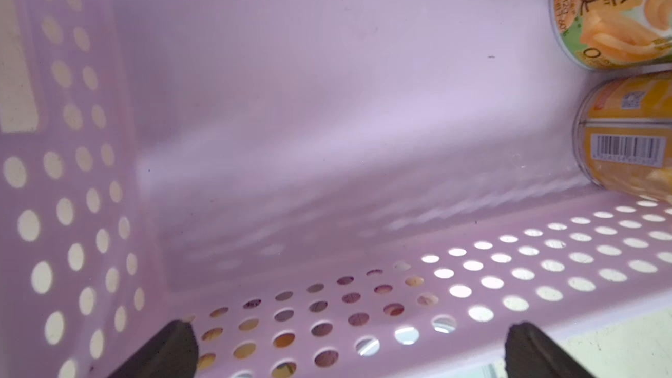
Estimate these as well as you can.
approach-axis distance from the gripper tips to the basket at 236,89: 10 cm
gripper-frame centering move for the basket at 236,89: 5 cm to the left, then 4 cm up
